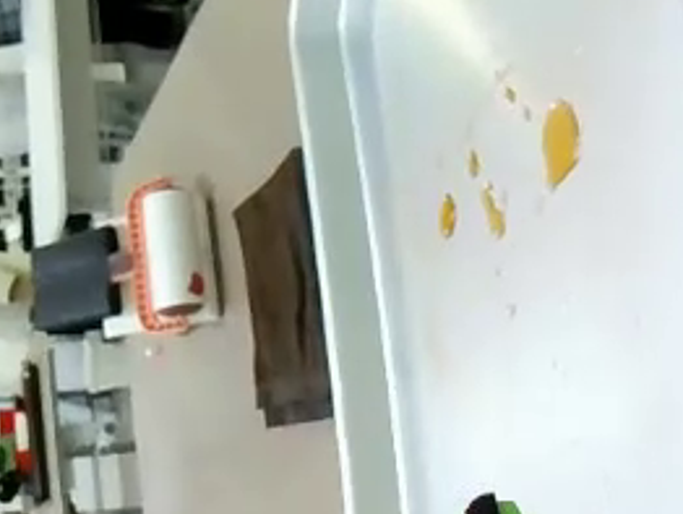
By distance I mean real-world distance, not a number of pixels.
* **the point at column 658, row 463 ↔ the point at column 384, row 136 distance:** 24.7 cm.
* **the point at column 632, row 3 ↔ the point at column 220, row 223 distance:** 53.6 cm.
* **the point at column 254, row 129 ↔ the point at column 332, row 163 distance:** 20.1 cm.
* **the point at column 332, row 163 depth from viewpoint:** 52.4 cm.
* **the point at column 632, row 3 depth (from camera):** 31.3 cm.
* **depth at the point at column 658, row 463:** 31.4 cm.
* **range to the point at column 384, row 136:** 50.3 cm.
